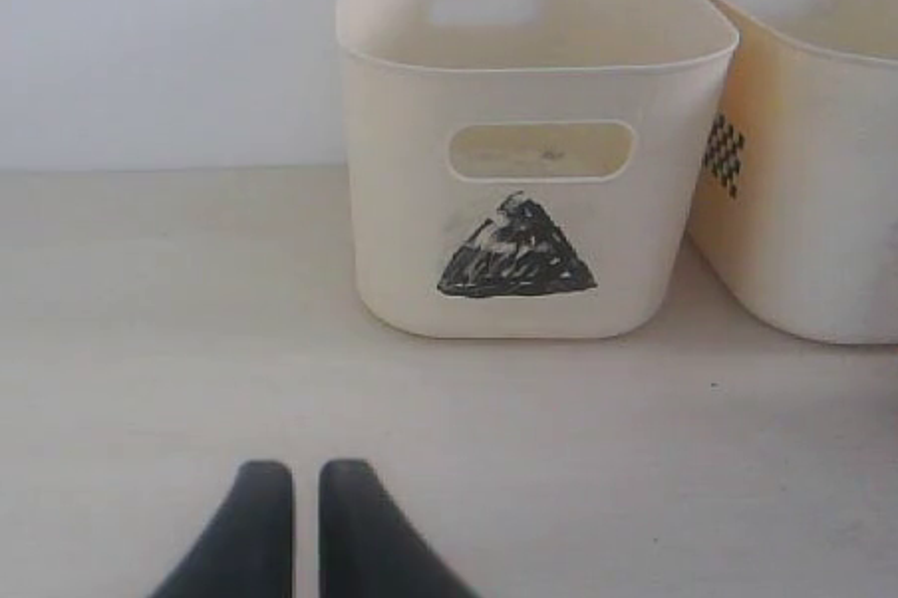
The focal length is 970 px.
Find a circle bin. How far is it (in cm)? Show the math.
Location: (533, 84)
Edges: (348, 141), (704, 141)
Span in the image = 704 - 348 = 356 px
Actual span ≈ 15.8 cm
Distance from the camera = focal length * actual span / span in the image = 970 * 15.8 / 356 = 43.1 cm
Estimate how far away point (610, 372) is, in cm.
46.7
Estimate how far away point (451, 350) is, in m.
0.487
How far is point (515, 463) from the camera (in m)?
0.412
